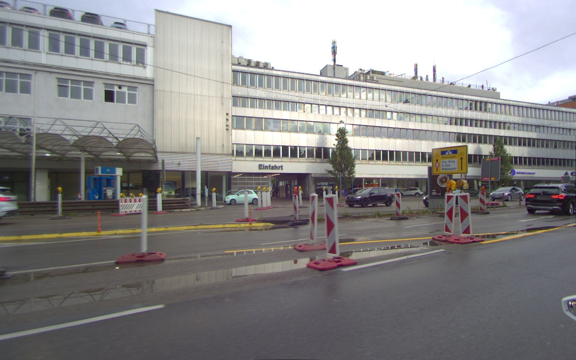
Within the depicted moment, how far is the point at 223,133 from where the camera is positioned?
106ft

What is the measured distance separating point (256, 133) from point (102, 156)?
58.4 feet

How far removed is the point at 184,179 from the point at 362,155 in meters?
32.8

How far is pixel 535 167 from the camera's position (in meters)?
56.8

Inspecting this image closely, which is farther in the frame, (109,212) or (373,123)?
(373,123)

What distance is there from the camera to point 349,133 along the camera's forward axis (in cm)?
4375

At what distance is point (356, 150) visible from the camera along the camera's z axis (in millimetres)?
47725

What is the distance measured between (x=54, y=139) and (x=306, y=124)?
94.9 ft

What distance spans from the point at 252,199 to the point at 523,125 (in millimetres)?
63162

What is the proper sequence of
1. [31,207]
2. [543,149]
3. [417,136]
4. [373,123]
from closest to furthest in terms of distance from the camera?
1. [31,207]
2. [373,123]
3. [417,136]
4. [543,149]

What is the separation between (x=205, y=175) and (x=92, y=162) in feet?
33.7

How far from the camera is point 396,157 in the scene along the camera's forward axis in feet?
187

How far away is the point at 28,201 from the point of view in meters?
12.8

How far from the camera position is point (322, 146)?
46178mm

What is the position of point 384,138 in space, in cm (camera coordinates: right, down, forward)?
(1461, -646, 4575)

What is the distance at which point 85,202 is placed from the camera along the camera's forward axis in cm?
1860

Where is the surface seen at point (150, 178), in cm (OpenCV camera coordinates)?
(-1397, -32, 2947)

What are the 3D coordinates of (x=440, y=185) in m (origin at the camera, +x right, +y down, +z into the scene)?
(8.67, 0.20, 16.98)

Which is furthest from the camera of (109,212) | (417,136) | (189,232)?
(417,136)

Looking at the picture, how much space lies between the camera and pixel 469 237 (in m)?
7.75

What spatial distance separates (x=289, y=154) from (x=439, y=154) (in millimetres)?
34101

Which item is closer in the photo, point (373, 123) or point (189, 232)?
point (189, 232)

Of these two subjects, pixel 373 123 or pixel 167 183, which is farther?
pixel 373 123
